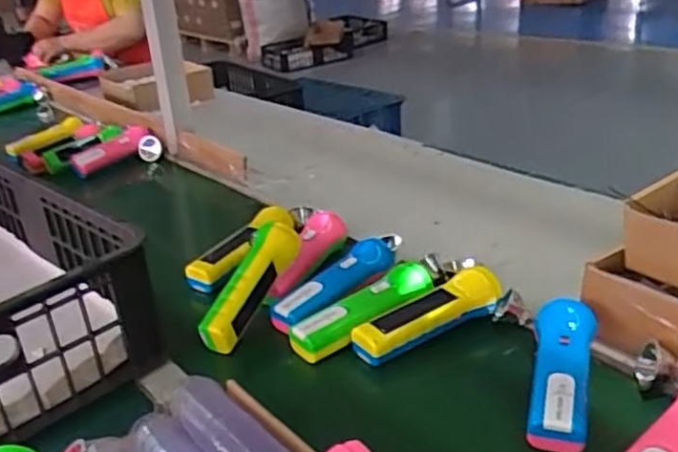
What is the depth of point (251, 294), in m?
0.723
